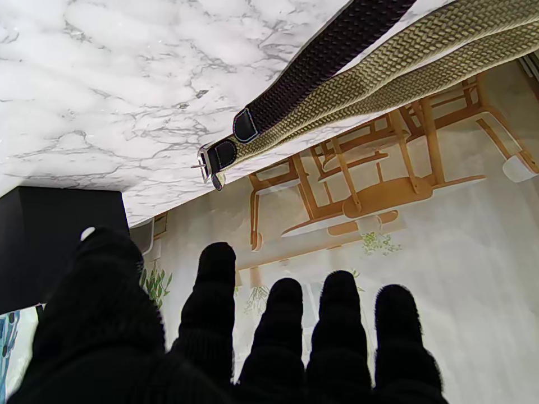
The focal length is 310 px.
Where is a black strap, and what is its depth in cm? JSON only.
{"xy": [366, 18], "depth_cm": 19.9}
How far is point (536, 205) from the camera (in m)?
0.54
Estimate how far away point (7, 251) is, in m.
0.39
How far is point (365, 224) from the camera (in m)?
0.65
